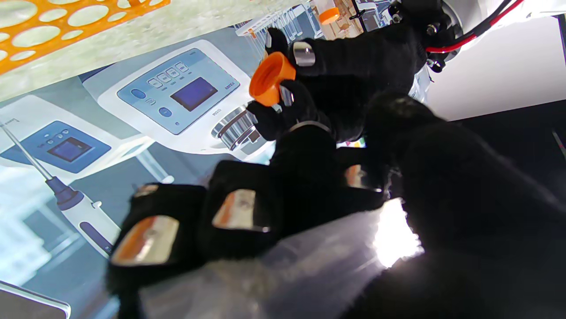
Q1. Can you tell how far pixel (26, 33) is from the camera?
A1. 157 millimetres.

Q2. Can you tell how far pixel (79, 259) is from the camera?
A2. 442 millimetres.

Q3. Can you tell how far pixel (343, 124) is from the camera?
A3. 198 millimetres.

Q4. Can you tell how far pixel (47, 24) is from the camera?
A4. 161 millimetres.

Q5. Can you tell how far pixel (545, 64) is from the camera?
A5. 2633 millimetres.

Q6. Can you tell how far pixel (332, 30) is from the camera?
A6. 1323 millimetres.

